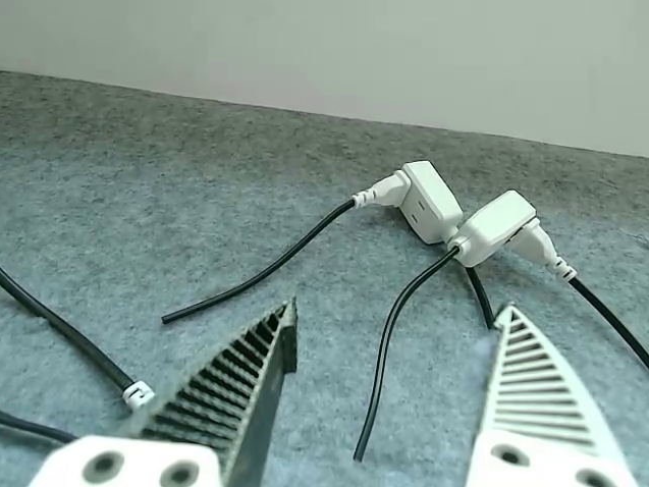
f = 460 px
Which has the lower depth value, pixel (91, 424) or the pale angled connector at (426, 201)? pixel (91, 424)
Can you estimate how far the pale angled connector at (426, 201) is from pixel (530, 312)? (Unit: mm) about 84 millimetres
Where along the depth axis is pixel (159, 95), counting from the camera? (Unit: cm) about 38.0 centimetres
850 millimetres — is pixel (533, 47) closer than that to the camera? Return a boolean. true
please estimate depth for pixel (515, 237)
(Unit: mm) about 263 millimetres
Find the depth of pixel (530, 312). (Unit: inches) about 10.0 inches
